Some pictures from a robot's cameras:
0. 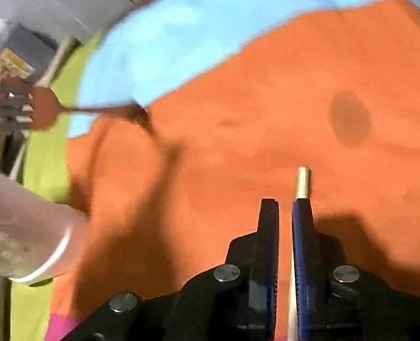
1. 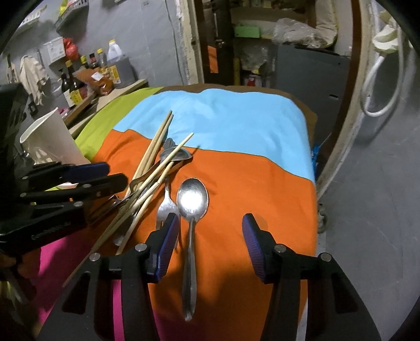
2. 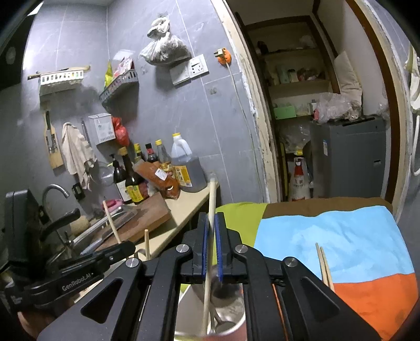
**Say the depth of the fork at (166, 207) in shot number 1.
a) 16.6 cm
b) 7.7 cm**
a

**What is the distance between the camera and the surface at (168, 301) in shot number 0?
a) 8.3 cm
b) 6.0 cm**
a

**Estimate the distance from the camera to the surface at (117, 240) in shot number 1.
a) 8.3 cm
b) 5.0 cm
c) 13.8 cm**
c

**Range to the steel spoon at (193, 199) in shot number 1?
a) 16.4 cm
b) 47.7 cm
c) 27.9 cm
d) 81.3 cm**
a

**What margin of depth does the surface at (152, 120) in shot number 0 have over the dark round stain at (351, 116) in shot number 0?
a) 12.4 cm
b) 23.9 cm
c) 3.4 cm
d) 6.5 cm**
a

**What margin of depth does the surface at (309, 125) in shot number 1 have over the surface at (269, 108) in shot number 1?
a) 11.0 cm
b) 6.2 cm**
b

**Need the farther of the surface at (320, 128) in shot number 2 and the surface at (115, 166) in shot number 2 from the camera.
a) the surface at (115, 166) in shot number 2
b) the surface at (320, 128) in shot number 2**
b

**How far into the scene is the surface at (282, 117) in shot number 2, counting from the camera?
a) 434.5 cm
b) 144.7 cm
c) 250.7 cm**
b

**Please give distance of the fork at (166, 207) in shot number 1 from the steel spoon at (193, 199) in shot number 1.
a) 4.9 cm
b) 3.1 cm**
b

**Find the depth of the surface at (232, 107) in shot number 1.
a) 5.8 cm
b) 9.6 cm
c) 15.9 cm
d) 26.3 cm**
d

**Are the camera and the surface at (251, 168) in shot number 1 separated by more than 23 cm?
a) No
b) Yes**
a

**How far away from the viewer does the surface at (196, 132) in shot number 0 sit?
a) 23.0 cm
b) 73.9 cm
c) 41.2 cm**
a

